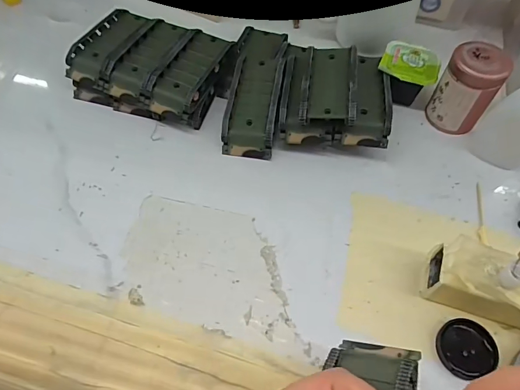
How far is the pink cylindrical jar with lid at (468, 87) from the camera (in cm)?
32.6
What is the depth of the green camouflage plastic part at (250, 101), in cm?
35.6
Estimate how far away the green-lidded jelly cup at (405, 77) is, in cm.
35.4
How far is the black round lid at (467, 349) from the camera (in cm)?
24.7
